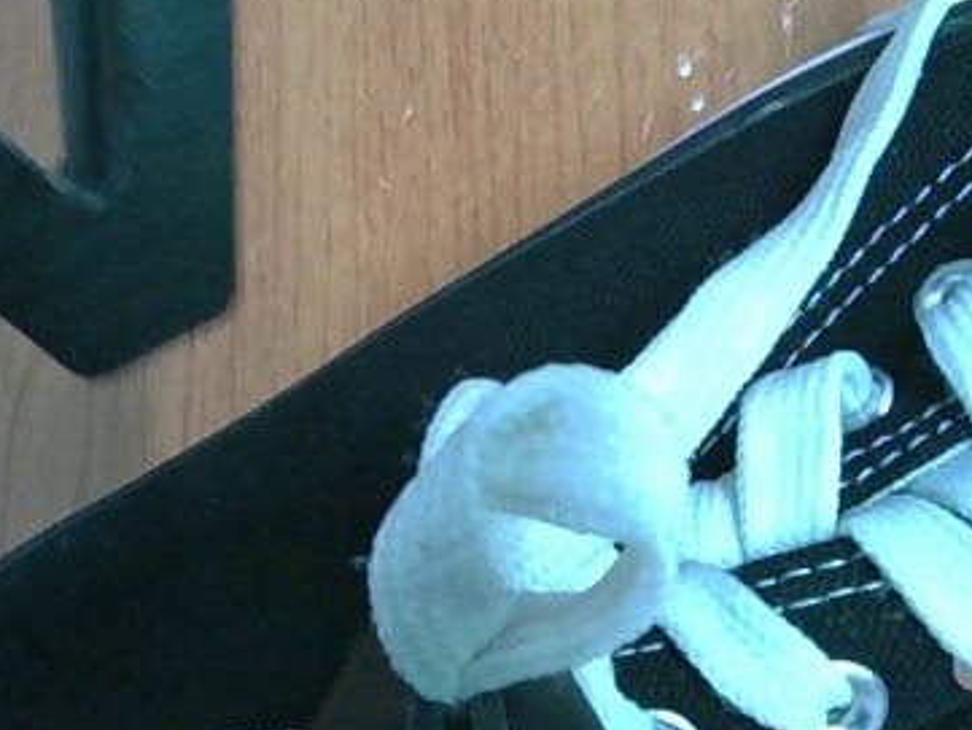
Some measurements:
Which lateral direction increases the gripper's distance from the shoe @ (938, 491)? Format: JSON
=> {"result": "left"}
Going by the photo, to move the shoe @ (938, 491) to where the knot @ (526, 553) is, would you go right or left? Format: JSON
=> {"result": "left"}
Look at the knot @ (526, 553). Is the shoe @ (938, 491) closer to the camera than that, or farther? Format: JSON
=> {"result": "farther"}
Based on this camera view, which vertical direction (up or down) moves the gripper toward the shoe @ (938, 491)? Format: JSON
=> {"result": "up"}
